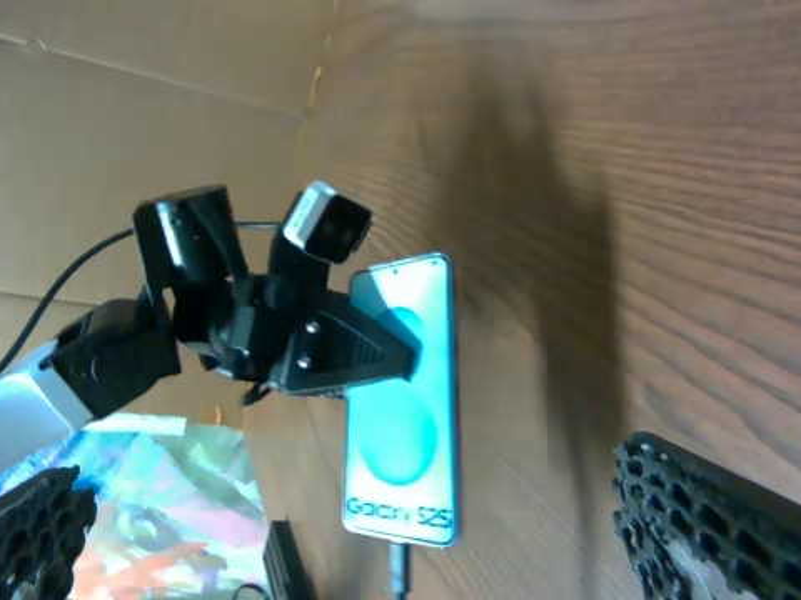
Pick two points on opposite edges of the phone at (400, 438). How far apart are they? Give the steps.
True size ≈ 14.3 cm
Endpoints: (400, 259), (400, 542)
Size in pixels = 542 - 259 = 283 px
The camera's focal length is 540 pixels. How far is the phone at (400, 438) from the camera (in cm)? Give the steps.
Depth = focal length × true size / size in pixels = 540 × 14.3 / 283 = 27.3 cm
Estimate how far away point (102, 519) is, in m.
1.052
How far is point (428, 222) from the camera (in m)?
0.474
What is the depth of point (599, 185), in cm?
30.0
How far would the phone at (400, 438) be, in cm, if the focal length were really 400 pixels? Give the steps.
Depth = focal length × true size / size in pixels = 400 × 14.3 / 283 = 20.2 cm
